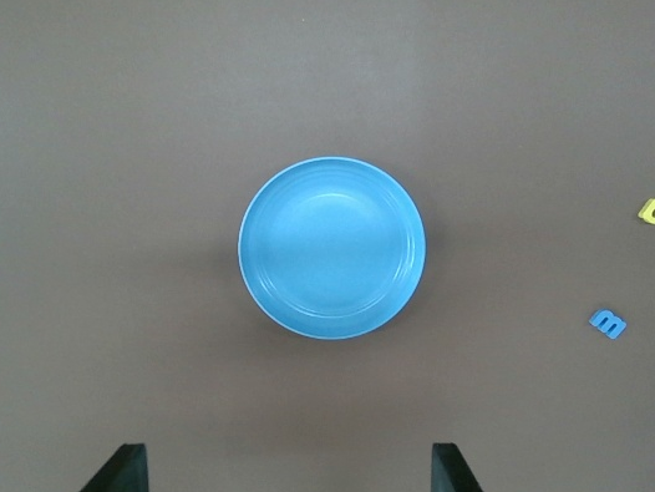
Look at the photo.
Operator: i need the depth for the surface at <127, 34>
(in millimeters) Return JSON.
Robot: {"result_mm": 485}
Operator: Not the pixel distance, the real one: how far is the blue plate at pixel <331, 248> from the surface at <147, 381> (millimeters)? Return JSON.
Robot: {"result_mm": 269}
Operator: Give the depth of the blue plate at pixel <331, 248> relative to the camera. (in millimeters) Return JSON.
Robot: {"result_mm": 527}
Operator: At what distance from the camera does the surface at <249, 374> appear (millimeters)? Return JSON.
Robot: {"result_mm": 557}
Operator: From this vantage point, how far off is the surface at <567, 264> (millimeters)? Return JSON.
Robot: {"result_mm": 542}
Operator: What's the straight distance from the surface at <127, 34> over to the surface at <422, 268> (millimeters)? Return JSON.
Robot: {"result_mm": 381}
